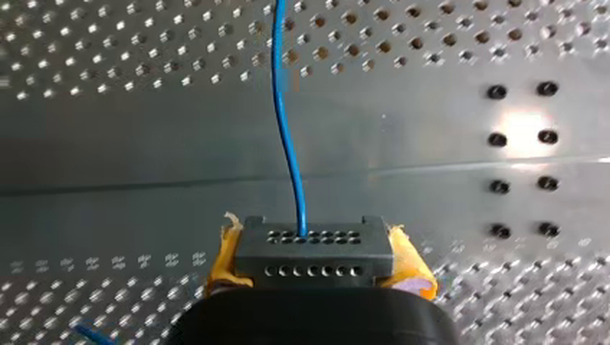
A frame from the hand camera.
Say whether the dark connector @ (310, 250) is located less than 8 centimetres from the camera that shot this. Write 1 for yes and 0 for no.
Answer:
0
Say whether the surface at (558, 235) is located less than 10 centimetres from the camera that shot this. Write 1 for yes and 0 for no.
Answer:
0
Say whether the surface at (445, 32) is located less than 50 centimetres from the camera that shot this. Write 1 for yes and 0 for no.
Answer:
1
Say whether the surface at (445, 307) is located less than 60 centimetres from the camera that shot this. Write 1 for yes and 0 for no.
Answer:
1
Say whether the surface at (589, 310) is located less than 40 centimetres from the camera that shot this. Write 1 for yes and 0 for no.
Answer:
1
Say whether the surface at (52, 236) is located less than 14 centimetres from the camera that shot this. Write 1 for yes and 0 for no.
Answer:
0
